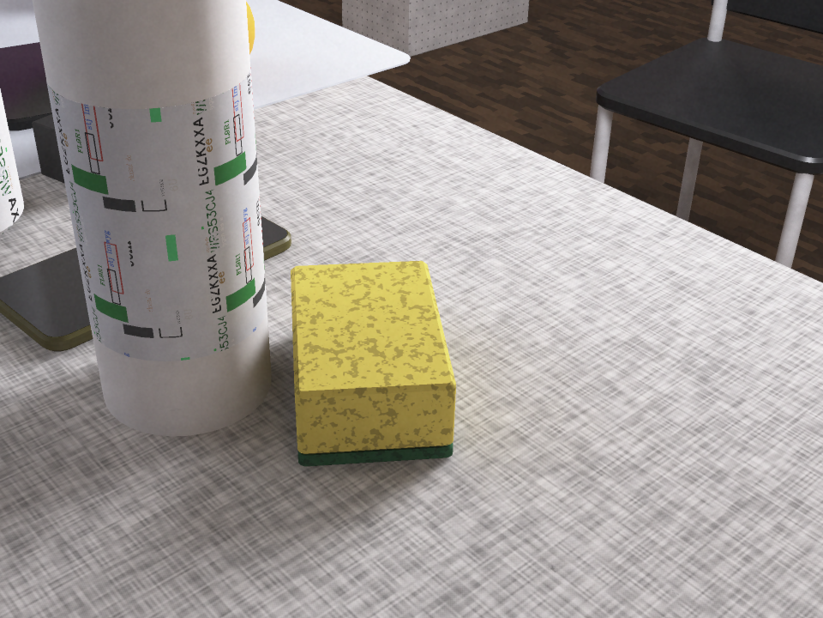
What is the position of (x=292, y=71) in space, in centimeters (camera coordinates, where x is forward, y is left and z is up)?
(81.2, 9.1, 18.1)

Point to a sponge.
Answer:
(369,365)

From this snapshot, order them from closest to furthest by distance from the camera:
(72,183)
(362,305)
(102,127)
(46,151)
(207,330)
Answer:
(102,127) → (72,183) → (207,330) → (362,305) → (46,151)

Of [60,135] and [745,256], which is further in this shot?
[745,256]

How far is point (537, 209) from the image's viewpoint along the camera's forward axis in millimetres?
636

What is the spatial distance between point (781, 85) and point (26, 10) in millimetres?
1430

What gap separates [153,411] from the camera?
45.0 cm

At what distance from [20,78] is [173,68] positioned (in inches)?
17.87

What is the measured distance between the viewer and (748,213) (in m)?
2.492

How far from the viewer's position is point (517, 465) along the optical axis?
0.445 m

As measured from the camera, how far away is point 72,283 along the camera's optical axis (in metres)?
0.542

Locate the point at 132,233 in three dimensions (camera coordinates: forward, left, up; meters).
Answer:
(0.402, 0.106, 0.029)

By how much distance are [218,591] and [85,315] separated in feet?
0.618

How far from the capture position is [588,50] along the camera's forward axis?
339.7 centimetres

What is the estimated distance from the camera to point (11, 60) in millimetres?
799

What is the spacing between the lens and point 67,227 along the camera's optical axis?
60.7 centimetres

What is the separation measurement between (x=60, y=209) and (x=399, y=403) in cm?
29.9

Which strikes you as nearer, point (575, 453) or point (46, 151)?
point (575, 453)
